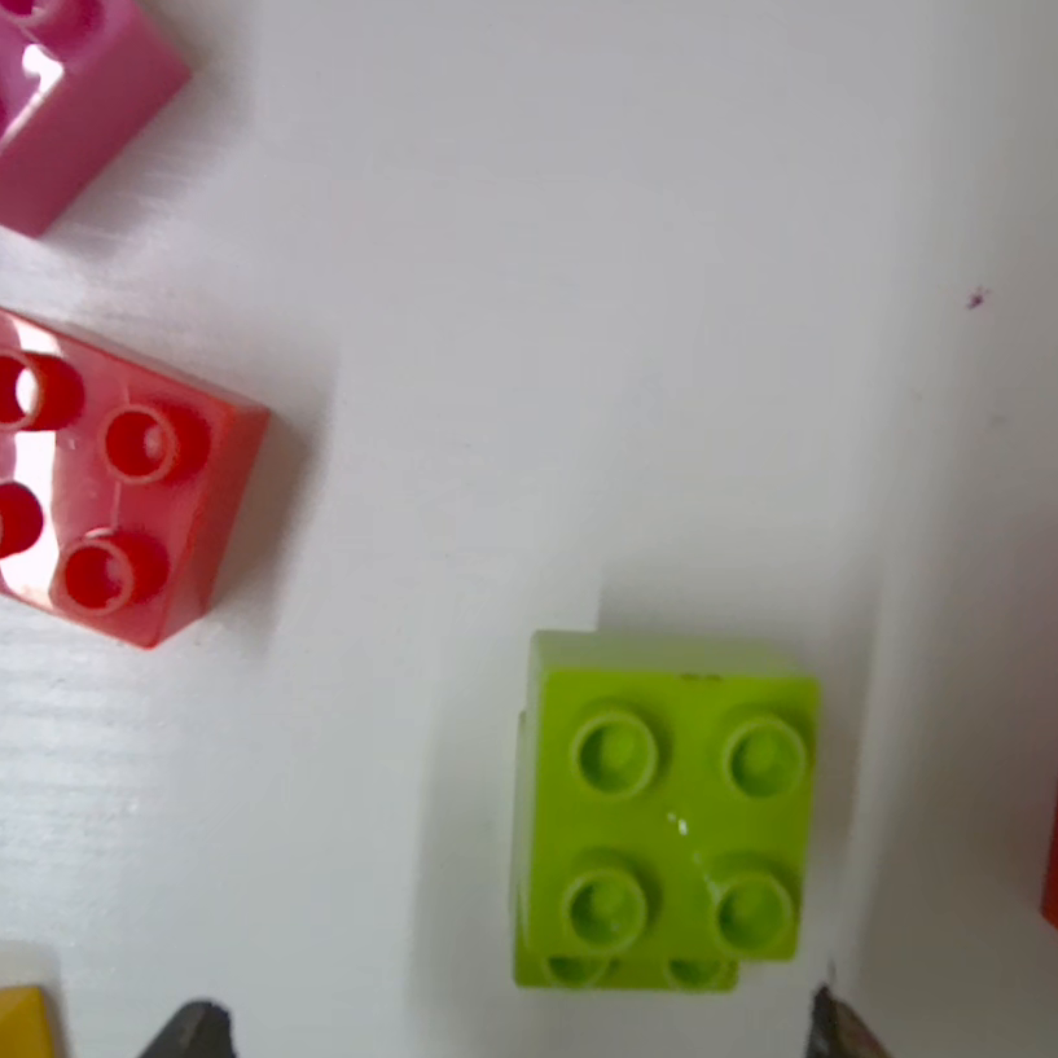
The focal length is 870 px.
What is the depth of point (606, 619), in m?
0.131
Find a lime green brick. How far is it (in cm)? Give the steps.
Location: (668, 804)
Endpoints: (516, 807), (810, 823)
Apparent size = √((810 − 516)² + (823 − 807)²) = 294 px
Physical size ≈ 3.6 cm
Distance = focal length × physical size ÷ apparent size = 870 × 3.6 ÷ 294 = 10.7 cm
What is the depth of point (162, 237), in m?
0.118
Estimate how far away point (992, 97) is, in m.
0.123
